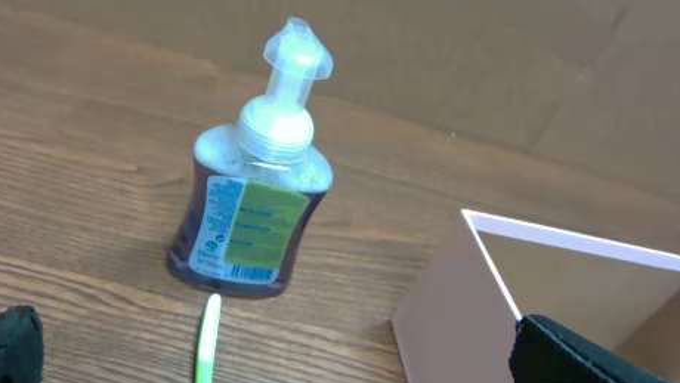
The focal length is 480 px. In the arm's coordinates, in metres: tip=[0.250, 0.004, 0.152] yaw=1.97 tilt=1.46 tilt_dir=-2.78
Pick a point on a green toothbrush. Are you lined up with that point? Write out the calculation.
Green toothbrush: pixel (212, 312)
Going straight down, the gripper lands: below the picture
Offset right in the picture ≈ 0.005 m
Offset up in the picture ≈ 0.128 m
Picture right, in the arm's axes = (cos(yaw), sin(yaw)) = (cos(1.97), sin(1.97)) = (-0.389, 0.921)
Picture up, in the arm's axes = (-sin(yaw), cos(yaw)) = (-0.921, -0.389)
Move = offset right * picture right + offset up * picture up = 0.005 * (-0.389, 0.921) + 0.128 * (-0.921, -0.389) = (-0.120, -0.045) m
Target = tip + move = (0.250, 0.004) + (-0.120, -0.045) = (0.130, -0.041) m
Length of the move = sqrt((-0.120)^2 + (-0.045)^2) = 0.128 m
Lined up (within 0.02 m)? 0.128 >= 0.02, so no
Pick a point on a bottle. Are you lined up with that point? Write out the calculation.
Bottle: pixel (260, 167)
Going straight down, the gripper lands: below the picture
Offset right in the picture ≈ 0.009 m
Offset up in the picture ≈ 0.152 m
Picture right, in the arm's axes = (cos(yaw), sin(yaw)) = (cos(1.97), sin(1.97)) = (-0.389, 0.921)
Picture up, in the arm's axes = (-sin(yaw), cos(yaw)) = (-0.921, -0.389)
Move = offset right * picture right + offset up * picture up = 0.009 * (-0.389, 0.921) + 0.152 * (-0.921, -0.389) = (-0.143, -0.051) m
Target = tip + move = (0.250, 0.004) + (-0.143, -0.051) = (0.107, -0.047) m
Length of the move = sqrt((-0.143)^2 + (-0.051)^2) = 0.152 m
Lined up (within 0.02 m)? 0.152 >= 0.02, so no
